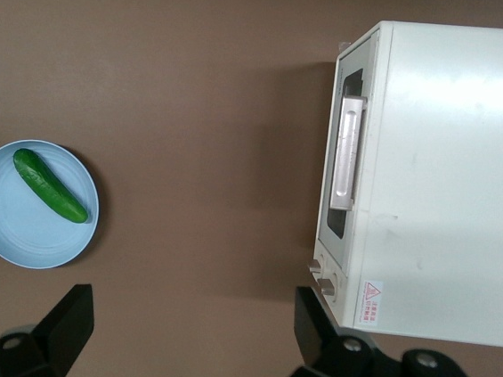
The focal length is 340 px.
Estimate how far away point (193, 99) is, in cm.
58.7
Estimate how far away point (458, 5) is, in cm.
55.7
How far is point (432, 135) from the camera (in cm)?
37.4
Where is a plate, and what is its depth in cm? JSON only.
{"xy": [23, 222], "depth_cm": 60.6}
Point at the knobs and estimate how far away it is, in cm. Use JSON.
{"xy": [326, 290], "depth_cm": 44.7}
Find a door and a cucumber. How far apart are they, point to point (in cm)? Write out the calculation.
Door: at (331, 222), depth ≈ 48.9 cm
Cucumber: at (50, 185), depth ≈ 56.2 cm
Offset across the image ≈ 44.2 cm
Depth offset = 56.2 - 48.9 = 7.3 cm
Distance = √(offset across the image² + depth offset²) = √(44.2² + 7.3²) = 44.8 cm
